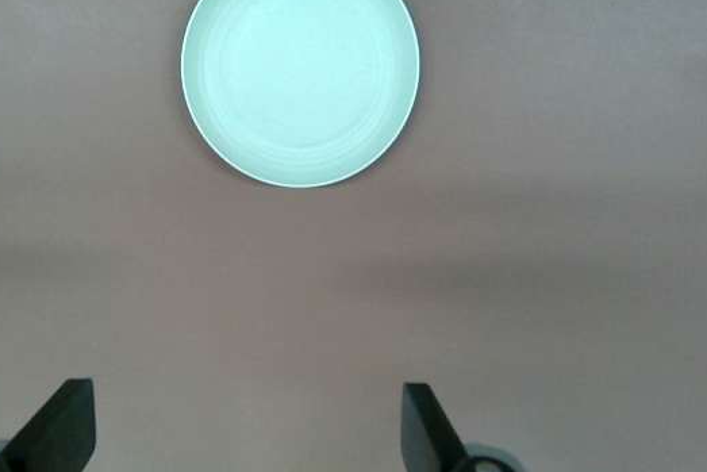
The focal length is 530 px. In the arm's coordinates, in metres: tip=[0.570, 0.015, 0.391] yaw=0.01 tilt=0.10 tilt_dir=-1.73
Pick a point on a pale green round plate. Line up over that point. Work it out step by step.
Pale green round plate: pixel (300, 49)
Going straight down, the gripper lands at: (279, 184)
Gap right in the image ≈ 0.022 m
Gap up in the image ≈ 0.131 m
Image right, in the arm's axes = (cos(yaw), sin(yaw)) = (cos(0.01), sin(0.01)) = (1.000, 0.010)
Image up, in the arm's axes = (-sin(yaw), cos(yaw)) = (-0.010, 1.000)
Move = gap right × image right + gap up × image up = 0.022 × (1.000, 0.010) + 0.131 × (-0.010, 1.000) = (0.021, 0.131) m
Target = tip + move = (0.570, 0.015) + (0.021, 0.131) = (0.591, 0.146) m
Distance to move = √(0.021² + 0.131²) = 0.133 m
Lined up already (within 0.02 m)? 0.133 ≥ 0.02, so no
